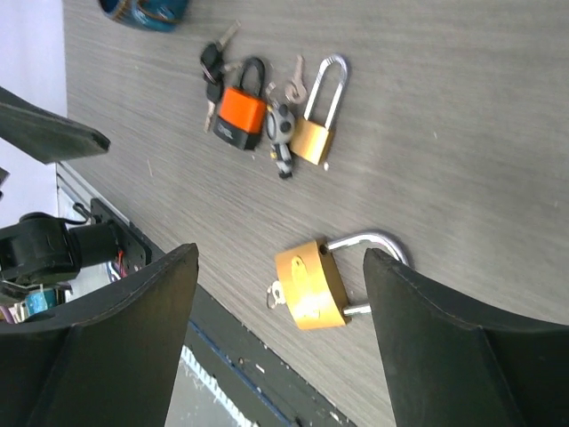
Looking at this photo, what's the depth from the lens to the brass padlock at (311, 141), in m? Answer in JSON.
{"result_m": 0.251}
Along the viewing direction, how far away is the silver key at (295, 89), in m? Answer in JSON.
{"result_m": 0.263}
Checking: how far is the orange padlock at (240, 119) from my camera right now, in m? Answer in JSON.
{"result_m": 0.286}
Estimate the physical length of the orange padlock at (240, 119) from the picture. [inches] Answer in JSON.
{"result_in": 2.9}
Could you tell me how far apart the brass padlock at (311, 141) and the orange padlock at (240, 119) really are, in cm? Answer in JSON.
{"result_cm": 7.1}
